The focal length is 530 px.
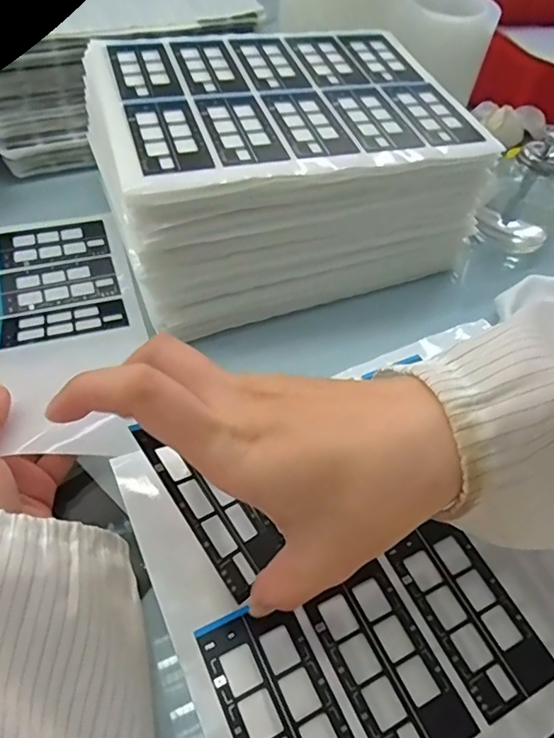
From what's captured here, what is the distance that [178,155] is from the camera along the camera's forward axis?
0.349 m

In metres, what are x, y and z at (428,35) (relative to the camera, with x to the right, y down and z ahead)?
(0.153, -0.336, 0.538)

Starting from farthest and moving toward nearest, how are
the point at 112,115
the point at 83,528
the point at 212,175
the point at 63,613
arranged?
the point at 112,115
the point at 212,175
the point at 83,528
the point at 63,613

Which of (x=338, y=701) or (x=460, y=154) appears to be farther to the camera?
(x=460, y=154)

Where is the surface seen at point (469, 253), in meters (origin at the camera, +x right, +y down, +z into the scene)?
(0.174, -0.105, 0.484)

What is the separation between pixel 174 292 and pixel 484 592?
26.5cm

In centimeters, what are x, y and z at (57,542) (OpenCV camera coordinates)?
(-9.9, 7.8, 24.0)

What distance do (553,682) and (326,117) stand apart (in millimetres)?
371

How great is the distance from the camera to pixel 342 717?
229 millimetres

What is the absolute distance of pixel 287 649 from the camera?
24.3cm

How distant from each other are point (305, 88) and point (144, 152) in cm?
15.0

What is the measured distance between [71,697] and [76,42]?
481mm

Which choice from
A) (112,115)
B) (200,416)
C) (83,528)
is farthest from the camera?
(112,115)

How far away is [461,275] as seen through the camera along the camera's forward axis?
485mm

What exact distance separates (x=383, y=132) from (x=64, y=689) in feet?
1.259

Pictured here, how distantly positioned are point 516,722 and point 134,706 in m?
0.167

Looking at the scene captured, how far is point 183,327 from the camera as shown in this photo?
39.2cm

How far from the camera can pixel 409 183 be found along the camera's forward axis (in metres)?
0.376

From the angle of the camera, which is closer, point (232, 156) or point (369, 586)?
point (369, 586)

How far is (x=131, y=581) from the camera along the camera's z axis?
26.7cm

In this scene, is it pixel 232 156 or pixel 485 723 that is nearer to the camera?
pixel 485 723

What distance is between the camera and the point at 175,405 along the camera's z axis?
187 millimetres

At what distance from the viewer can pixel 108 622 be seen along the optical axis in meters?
0.239
